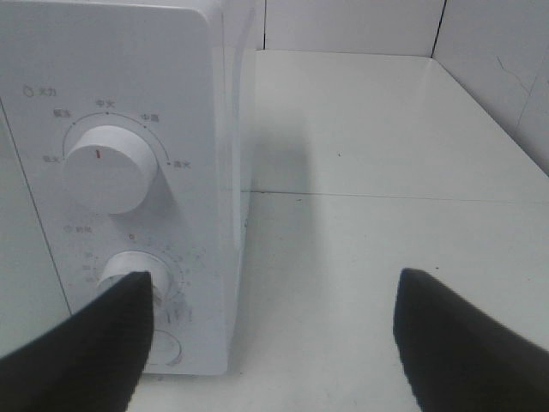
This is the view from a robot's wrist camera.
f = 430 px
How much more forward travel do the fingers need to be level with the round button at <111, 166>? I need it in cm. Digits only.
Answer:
7.5
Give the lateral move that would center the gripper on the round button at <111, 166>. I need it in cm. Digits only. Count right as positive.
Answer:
-6.8
